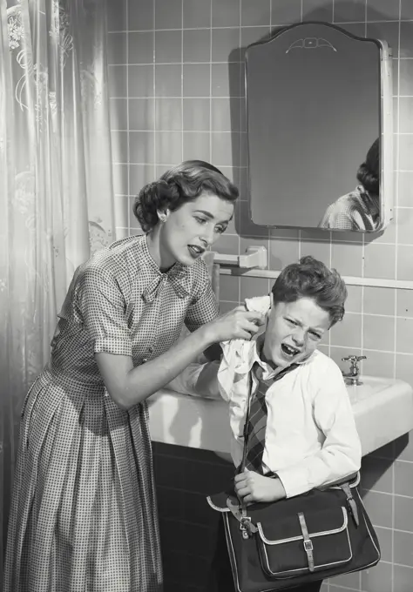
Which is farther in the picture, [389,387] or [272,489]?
[389,387]

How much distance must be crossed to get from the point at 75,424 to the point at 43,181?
80cm

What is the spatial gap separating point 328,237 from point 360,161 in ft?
0.90

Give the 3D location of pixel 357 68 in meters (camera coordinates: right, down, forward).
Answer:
(0.44, -0.66, 2.44)

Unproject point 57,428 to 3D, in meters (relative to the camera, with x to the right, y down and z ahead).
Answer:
(-0.36, 0.32, 2.05)

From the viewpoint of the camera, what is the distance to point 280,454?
6.33 ft

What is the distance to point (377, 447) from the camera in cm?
243

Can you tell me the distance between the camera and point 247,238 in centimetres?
278

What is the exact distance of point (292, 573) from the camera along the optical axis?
182 cm

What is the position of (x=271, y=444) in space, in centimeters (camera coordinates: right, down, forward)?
(15, 34, 194)

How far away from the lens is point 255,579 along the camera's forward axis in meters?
1.82

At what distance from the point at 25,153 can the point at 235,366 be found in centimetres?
90

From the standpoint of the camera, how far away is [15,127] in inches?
93.7

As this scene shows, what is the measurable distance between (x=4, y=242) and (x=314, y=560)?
1.20m

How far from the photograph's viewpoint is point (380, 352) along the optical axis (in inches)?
104

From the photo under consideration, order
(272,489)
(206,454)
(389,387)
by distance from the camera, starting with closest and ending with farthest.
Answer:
1. (272,489)
2. (389,387)
3. (206,454)

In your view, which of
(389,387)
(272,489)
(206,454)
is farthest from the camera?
(206,454)

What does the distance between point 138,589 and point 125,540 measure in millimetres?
136

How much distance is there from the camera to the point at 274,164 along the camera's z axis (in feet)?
8.62

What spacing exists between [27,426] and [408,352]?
1.18 m

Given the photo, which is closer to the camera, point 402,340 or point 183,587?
point 402,340

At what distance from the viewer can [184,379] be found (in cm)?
247
